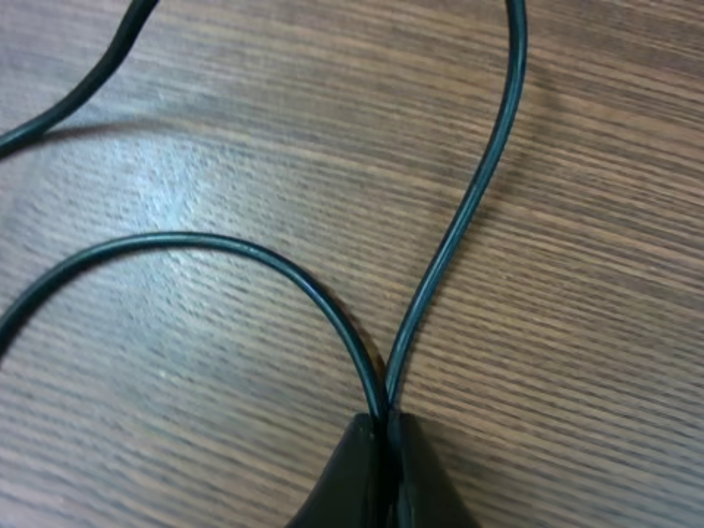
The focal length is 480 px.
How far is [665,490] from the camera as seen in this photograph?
93mm

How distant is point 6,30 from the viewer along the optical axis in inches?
5.08

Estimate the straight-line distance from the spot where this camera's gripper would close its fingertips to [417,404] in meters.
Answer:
0.011

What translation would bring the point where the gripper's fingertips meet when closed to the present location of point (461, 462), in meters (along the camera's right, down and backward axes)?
(0.016, 0.007, -0.004)

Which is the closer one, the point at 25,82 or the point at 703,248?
the point at 703,248

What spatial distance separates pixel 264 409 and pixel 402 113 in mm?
75

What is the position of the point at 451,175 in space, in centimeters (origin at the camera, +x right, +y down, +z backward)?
(2.3, -2.1, -11.0)

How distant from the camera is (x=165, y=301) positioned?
0.365ft

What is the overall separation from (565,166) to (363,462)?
0.080m

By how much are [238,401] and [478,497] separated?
5.5 centimetres

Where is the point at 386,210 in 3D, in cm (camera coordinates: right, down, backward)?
(0.8, -1.2, -11.0)

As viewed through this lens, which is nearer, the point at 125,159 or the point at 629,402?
the point at 629,402

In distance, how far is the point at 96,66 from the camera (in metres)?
0.121

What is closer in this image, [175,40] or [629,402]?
[629,402]

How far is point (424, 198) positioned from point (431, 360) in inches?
1.45

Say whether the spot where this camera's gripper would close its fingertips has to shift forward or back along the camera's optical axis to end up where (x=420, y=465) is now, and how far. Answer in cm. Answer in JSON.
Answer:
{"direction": "back", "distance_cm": 2.5}

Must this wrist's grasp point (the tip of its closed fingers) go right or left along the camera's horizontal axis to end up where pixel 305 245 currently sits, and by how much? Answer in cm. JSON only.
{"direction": "left", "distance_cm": 1.7}

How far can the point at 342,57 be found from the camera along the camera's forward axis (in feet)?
0.388

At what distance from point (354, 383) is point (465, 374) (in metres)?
0.024

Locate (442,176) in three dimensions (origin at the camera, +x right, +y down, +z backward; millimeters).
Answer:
(21, -20, -110)

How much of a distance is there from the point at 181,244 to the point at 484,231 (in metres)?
0.070

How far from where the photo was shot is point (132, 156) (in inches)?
4.68

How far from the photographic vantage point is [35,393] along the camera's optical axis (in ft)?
0.362

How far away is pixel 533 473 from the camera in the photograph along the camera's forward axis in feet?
0.316

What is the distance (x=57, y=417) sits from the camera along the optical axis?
0.357 ft
